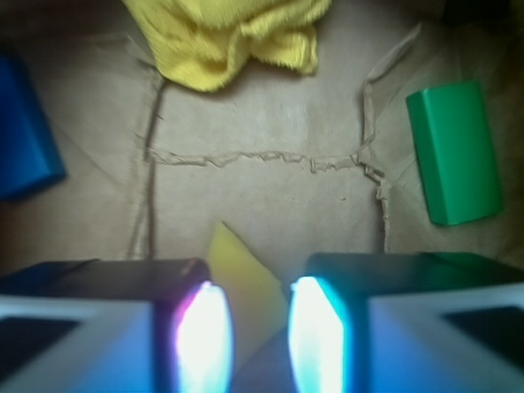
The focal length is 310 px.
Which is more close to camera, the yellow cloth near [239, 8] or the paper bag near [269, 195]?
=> The yellow cloth
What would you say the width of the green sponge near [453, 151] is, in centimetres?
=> Around 3.4 cm
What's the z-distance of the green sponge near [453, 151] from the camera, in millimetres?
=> Around 133 mm
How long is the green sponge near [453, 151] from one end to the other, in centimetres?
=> Around 6.2 cm
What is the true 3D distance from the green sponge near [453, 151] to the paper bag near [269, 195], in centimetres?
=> Around 8.5 cm
